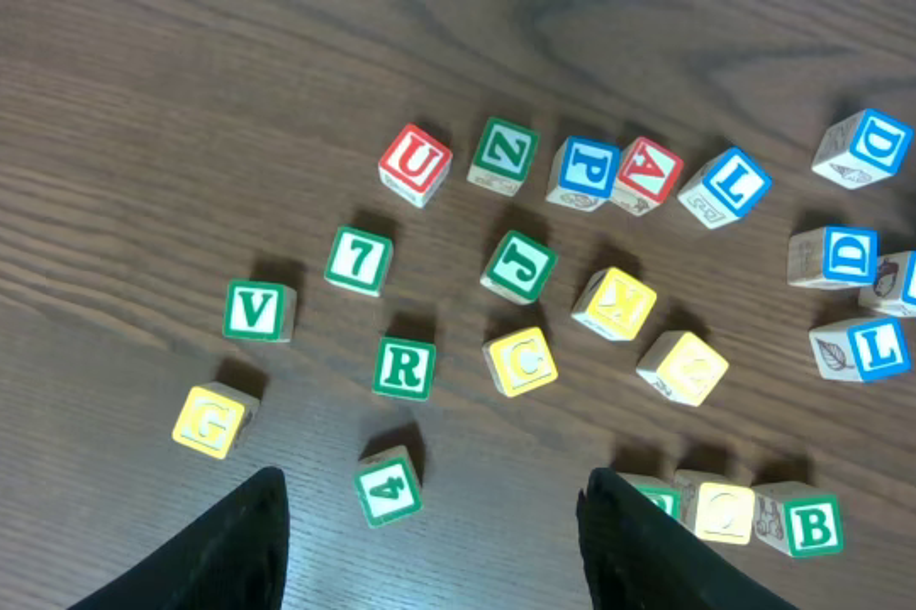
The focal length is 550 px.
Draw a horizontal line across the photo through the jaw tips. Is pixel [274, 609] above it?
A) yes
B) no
B
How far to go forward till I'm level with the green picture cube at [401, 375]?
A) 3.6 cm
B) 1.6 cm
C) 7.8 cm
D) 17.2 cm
D
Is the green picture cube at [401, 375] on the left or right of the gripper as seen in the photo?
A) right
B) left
B
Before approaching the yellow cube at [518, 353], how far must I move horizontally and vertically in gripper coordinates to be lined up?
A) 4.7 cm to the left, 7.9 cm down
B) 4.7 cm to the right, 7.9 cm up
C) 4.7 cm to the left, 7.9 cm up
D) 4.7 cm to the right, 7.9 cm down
D
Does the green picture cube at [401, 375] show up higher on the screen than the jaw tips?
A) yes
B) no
A
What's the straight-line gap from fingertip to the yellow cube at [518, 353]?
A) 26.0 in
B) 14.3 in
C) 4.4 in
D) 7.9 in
D
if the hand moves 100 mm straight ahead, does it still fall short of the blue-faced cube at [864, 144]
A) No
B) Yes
B
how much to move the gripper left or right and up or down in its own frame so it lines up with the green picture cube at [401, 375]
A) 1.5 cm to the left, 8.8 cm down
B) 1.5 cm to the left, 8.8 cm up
A
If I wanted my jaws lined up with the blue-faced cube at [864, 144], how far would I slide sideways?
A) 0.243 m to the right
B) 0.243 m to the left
A
